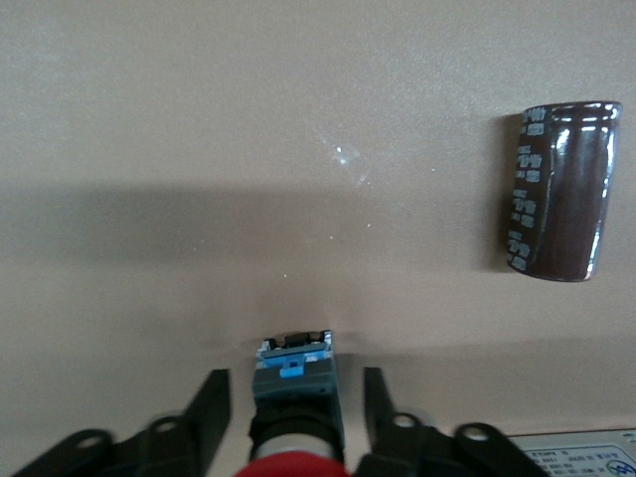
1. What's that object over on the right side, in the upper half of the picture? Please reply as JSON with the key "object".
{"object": "capacitor"}
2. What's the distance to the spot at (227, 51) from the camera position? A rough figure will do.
Approximately 14 cm.
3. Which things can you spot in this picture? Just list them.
capacitor, red push-button switch, labelled metallic-grey object, black gripper fingers
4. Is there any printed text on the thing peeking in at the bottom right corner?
Yes, it has a label with printing on it.
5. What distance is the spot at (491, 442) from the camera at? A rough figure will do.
Roughly 10 cm from the viewpoint.
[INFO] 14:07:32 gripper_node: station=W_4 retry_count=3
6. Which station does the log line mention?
W_4
